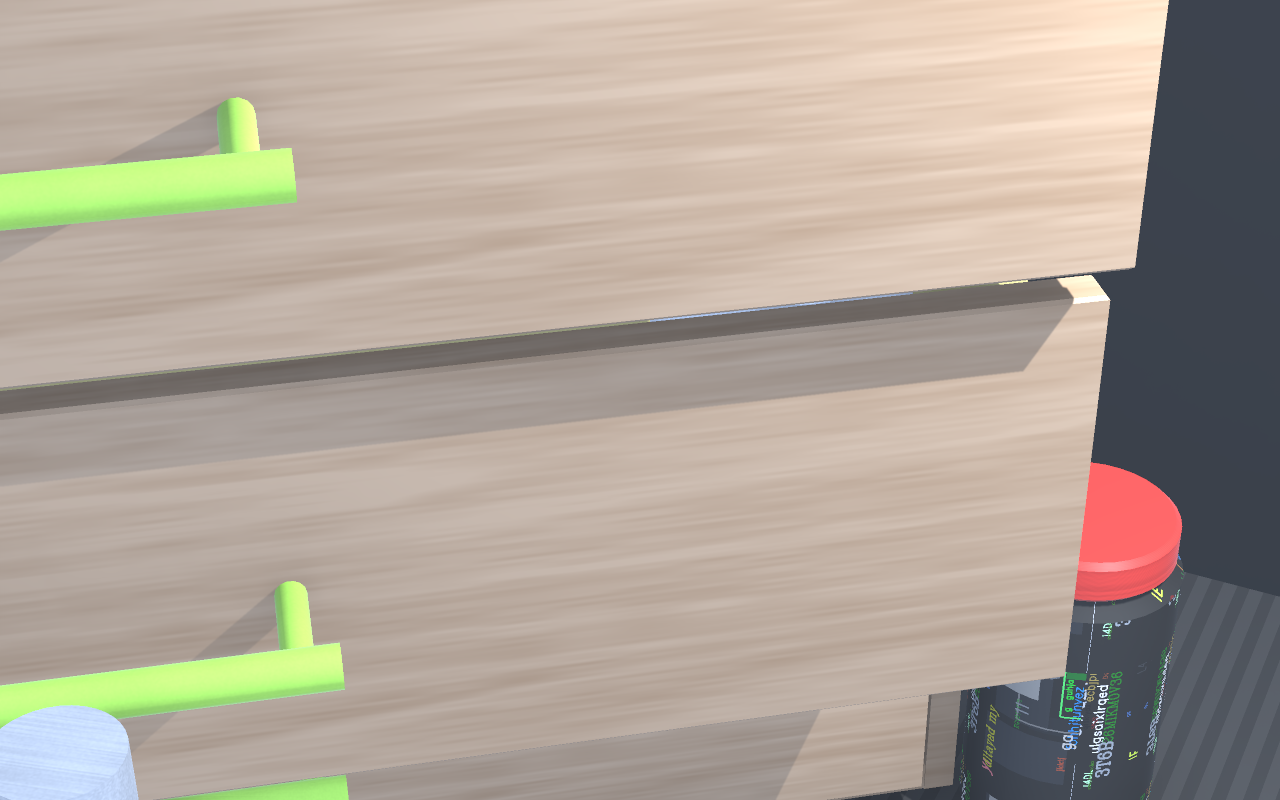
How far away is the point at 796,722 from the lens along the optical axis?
0.746 metres

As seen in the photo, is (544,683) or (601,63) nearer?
(601,63)

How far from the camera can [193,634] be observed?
55.1 centimetres

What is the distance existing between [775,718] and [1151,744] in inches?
4.88

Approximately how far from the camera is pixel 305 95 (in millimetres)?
469

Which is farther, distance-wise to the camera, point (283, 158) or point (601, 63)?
point (601, 63)

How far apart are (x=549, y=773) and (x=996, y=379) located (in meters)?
0.250

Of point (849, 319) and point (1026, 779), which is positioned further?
point (1026, 779)

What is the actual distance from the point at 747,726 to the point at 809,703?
14.4 centimetres

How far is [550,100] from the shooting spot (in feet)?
1.577

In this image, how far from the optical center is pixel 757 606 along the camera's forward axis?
0.580 metres

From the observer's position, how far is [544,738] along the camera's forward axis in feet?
1.936

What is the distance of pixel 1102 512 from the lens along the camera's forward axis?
715mm

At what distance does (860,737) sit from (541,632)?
216mm

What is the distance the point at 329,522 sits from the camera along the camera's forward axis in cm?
54.1

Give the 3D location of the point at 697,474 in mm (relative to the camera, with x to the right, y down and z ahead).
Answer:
(14, 18, 555)

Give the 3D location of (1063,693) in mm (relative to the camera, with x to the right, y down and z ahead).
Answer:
(134, 93, 716)

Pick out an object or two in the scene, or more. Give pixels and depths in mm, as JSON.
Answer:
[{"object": "jar", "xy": [1107, 665], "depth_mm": 709}]
